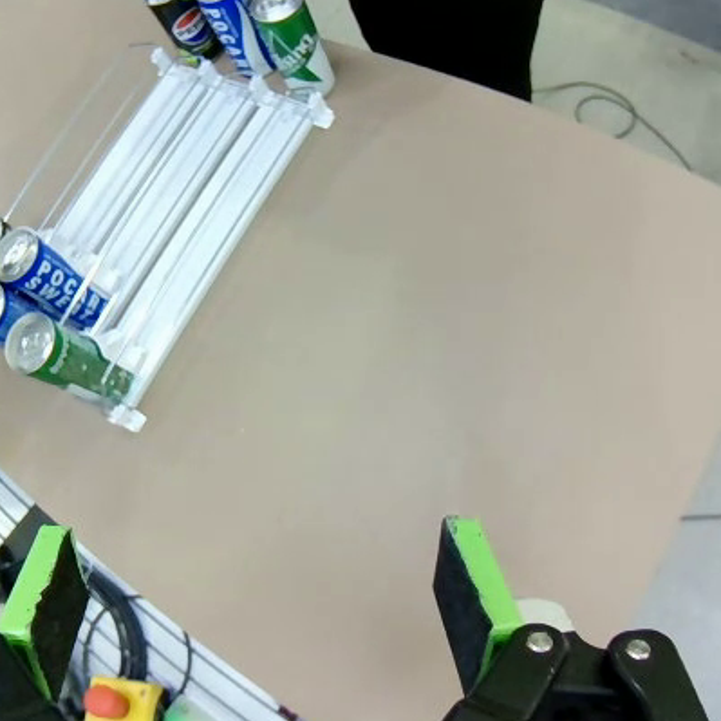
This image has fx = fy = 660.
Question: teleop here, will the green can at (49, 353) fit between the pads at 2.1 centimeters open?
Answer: No.

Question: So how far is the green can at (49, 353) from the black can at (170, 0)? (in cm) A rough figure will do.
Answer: They're about 40 centimeters apart.

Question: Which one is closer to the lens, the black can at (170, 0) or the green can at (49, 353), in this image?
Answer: The green can sits closer.

